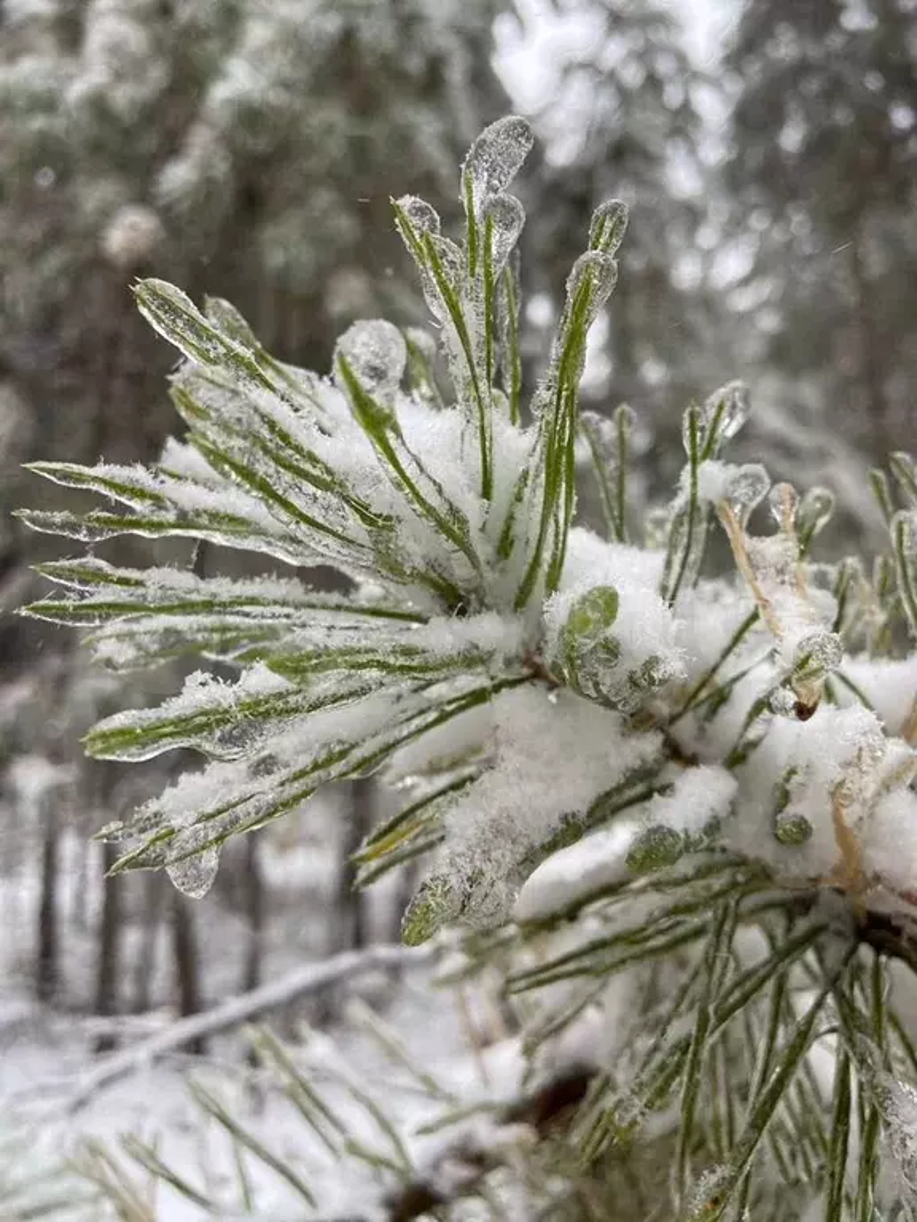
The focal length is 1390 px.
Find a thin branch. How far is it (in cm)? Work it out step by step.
Position in the image: (244, 1012)
Endpoints: (66, 1105), (429, 949)
Apparent span = sqrt((429 - 66)**2 + (1105 - 949)**2) = 395 px
Actual span ~ 120.0 cm
Depth = focal length * actual span / apparent span = 1390 * 120.0 / 395 = 422.3 cm
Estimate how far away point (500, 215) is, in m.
2.762
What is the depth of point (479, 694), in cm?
289.3
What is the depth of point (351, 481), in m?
2.777
